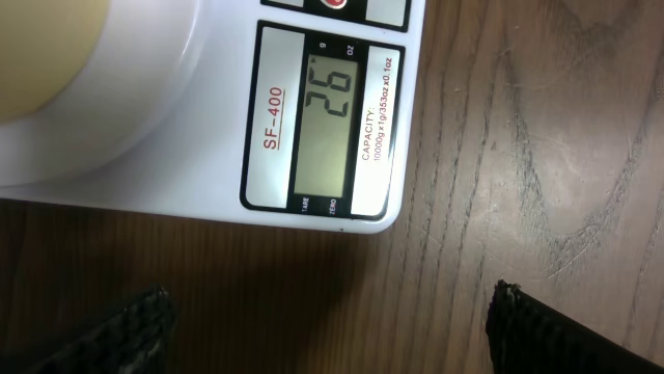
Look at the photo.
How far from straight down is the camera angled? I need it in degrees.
about 4 degrees
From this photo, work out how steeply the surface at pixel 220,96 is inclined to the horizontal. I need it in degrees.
about 6 degrees
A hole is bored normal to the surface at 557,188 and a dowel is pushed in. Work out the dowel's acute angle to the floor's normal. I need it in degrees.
about 0 degrees
